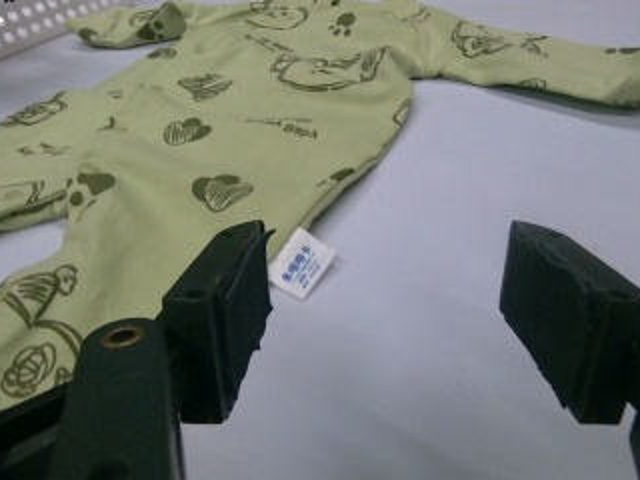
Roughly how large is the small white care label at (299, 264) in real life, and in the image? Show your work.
Physical size: about 2.5 cm
Edge pixels: (282, 288), (318, 240)
Apparent size = sqrt((318 - 282)^2 + (288 - 240)^2) = 60 px
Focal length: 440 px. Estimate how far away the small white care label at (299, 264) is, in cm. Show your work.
Distance = focal length * physical size / apparent size = 440 * 2.5 / 60 = 18.3 cm
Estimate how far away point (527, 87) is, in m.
0.275
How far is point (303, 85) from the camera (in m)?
0.294
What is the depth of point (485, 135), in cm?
24.3
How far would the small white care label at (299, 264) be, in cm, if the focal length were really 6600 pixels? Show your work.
Distance = focal length * physical size / apparent size = 6600 * 2.5 / 60 = 275.0 cm
